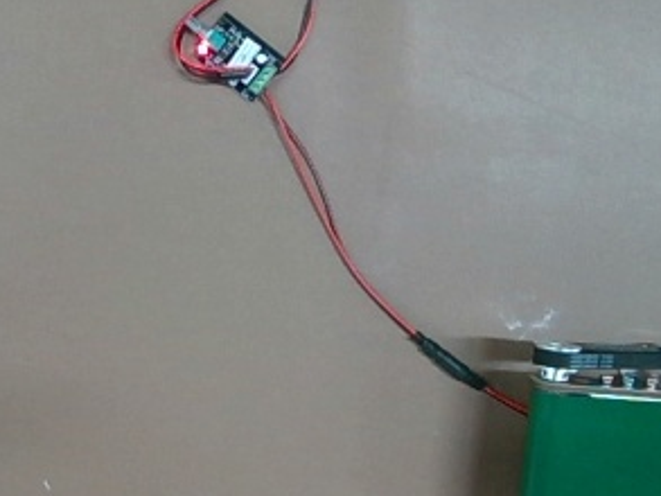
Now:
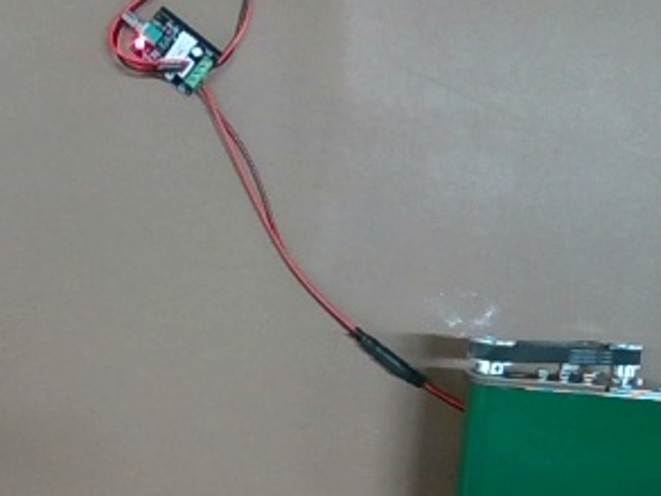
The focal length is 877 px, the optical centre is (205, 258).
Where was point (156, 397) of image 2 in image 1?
[219, 402]
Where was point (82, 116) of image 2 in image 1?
[145, 122]
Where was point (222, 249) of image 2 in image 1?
[284, 254]
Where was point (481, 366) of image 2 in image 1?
[546, 372]
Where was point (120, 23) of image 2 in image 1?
[183, 29]
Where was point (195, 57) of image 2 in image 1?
[259, 64]
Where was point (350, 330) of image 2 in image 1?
[411, 334]
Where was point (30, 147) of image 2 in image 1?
[93, 154]
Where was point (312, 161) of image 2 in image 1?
[374, 166]
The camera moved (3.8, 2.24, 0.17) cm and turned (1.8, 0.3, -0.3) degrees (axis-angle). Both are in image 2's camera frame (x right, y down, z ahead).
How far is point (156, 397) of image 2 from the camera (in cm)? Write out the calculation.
Same point in image 1: (219, 402)
Lens distortion: small
With the camera's turn undone = (219, 402) rotated by (-1.8, -0.3, 0.3) degrees = (214, 430)
Parallax in x = 214 - 156 = 58 px
Pixels from centre = 214 - 205 = 9 px
Depth = (focal length * move right - pixels from centre * move ahead) / parallax = (877 * 3.8 - 9 * 0.17) / 58 = (3332.6 - 1.53) / 58 = 3331.07 / 58 = 57.4 cm
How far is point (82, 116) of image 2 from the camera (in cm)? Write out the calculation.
Same point in image 1: (145, 122)
Lens distortion: small
With the camera's turn undone = (145, 122) rotated by (-1.8, -0.3, 0.3) degrees = (141, 150)
Parallax in x = 141 - 82 = 59 px
Pixels from centre = 141 - 205 = -64 px
Depth = (focal length * move right - pixels from centre * move ahead) / parallax = (877 * 3.8 - (-64) * 0.17) / 59 = (3332.6 - (-10.88)) / 59 = 3343.48 / 59 = 56.7 cm
